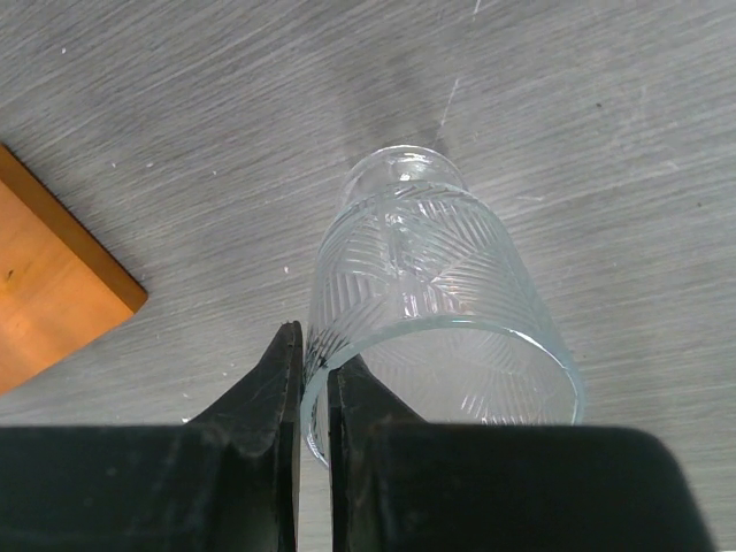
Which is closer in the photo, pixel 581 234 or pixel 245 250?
pixel 581 234

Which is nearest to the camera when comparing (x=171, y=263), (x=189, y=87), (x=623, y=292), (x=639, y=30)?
(x=639, y=30)

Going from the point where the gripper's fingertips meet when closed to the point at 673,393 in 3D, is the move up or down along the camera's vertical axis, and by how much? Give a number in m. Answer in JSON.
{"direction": "down", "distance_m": 0.048}

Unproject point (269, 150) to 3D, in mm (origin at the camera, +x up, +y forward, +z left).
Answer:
(61, 238, 48)

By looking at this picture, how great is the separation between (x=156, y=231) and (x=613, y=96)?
0.233 m

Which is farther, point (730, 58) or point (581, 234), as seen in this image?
point (581, 234)

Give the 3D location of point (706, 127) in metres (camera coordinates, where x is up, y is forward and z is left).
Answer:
(0.060, 0.210, -0.135)

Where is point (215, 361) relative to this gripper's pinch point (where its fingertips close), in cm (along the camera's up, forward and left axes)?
(-4.0, 17.6, 8.7)

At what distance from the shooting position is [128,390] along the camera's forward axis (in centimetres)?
35.7

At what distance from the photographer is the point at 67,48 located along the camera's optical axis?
22.3 cm

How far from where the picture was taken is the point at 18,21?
0.218m

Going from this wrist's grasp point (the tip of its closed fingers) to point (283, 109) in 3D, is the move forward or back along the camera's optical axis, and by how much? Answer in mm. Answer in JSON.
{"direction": "forward", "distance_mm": 78}

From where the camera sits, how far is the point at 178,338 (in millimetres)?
318

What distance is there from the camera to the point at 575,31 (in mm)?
197

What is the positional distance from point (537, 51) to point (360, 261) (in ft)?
0.452

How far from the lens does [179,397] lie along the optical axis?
0.352 metres

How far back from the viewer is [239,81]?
222 millimetres

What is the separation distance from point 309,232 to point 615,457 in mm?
234

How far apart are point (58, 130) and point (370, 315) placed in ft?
0.763

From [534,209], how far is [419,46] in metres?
0.091

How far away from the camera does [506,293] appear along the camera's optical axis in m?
0.114

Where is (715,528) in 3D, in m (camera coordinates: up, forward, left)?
(-0.166, 0.343, -0.227)

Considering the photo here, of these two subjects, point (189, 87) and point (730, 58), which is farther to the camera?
point (189, 87)

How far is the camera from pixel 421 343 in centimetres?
14.5

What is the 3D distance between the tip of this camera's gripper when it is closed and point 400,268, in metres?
0.046

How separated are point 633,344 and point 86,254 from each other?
304mm

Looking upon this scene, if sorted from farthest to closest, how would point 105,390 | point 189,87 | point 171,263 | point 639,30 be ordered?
point 105,390, point 171,263, point 189,87, point 639,30
